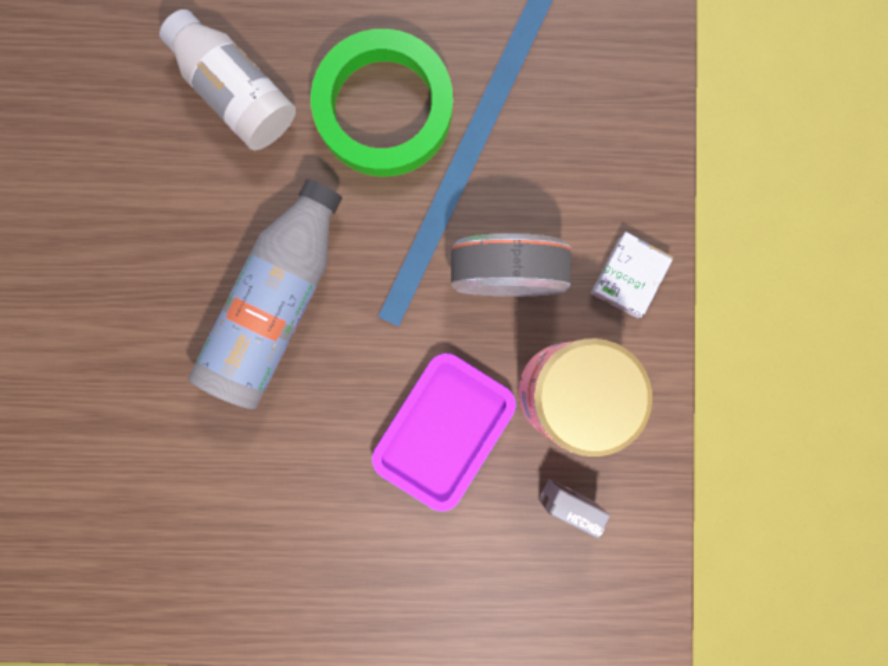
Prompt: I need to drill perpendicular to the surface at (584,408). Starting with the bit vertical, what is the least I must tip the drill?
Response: 0 degrees

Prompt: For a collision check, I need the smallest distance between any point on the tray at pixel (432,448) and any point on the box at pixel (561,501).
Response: 2.0 inches

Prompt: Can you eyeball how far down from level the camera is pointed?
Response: 88 degrees

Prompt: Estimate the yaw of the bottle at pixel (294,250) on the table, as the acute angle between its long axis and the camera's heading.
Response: 25 degrees

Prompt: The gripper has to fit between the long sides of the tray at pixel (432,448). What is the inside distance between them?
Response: 2.3 inches

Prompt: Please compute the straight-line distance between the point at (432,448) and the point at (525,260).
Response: 6.5 inches

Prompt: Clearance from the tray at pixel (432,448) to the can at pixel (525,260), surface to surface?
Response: 1.8 inches

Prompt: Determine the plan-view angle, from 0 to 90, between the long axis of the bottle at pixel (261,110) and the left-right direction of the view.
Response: 47 degrees

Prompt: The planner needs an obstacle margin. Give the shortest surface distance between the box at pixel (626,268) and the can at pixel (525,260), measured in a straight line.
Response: 1.1 inches

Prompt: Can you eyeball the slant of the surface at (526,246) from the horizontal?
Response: 10 degrees

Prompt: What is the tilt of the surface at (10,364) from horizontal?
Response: 0 degrees

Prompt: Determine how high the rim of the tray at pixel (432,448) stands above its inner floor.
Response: 0.4 inches

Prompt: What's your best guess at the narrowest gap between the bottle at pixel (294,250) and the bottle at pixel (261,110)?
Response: 1.9 inches

